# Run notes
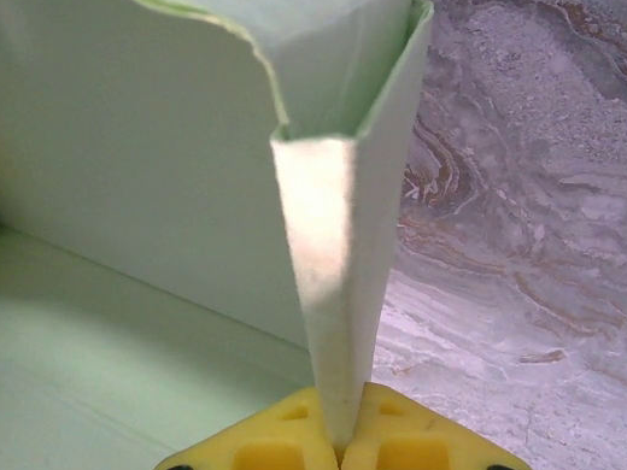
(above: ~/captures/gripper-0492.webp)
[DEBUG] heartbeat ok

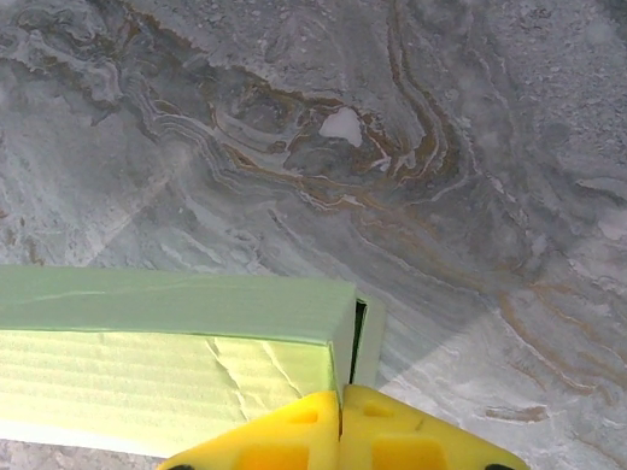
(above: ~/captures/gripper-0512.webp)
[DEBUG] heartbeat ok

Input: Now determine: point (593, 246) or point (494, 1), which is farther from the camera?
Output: Point (494, 1).
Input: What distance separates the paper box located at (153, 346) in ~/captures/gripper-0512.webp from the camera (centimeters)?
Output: 9.6 centimetres.
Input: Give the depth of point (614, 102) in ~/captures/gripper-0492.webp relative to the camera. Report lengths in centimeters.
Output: 26.7 centimetres.
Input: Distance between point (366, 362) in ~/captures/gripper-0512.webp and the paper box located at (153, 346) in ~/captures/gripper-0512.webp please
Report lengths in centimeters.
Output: 12.2 centimetres.
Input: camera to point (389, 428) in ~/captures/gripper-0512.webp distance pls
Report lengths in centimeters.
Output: 7.3 centimetres.
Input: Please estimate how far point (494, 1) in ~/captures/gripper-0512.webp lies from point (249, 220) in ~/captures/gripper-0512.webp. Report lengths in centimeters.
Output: 16.1 centimetres.
